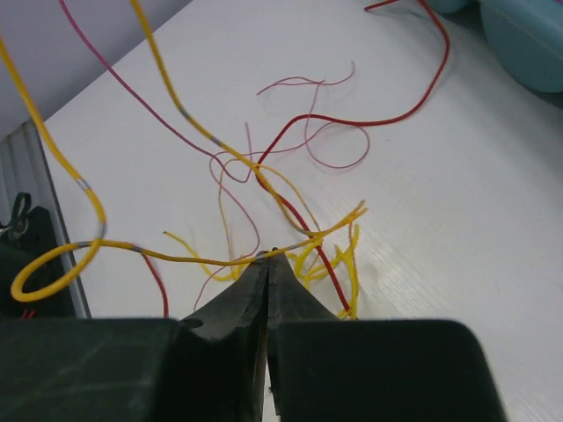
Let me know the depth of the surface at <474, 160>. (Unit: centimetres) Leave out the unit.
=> 27.0
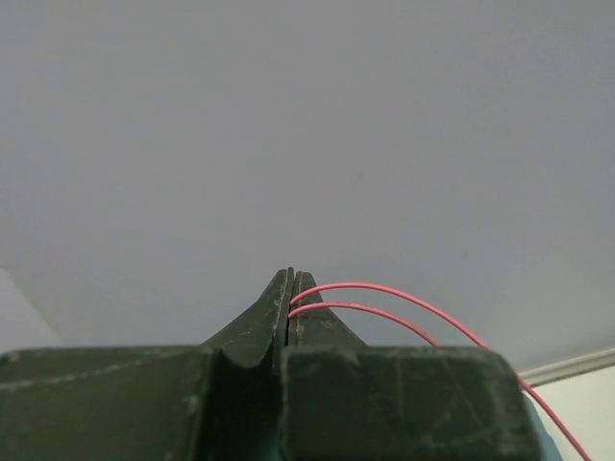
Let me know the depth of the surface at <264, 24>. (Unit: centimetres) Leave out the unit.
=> 37.5
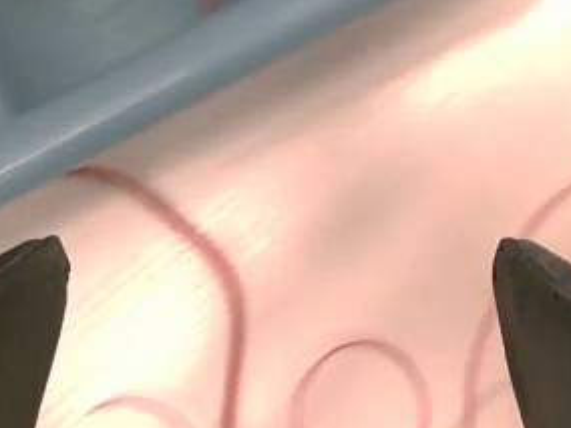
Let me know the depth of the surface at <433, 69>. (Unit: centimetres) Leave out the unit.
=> 31.5
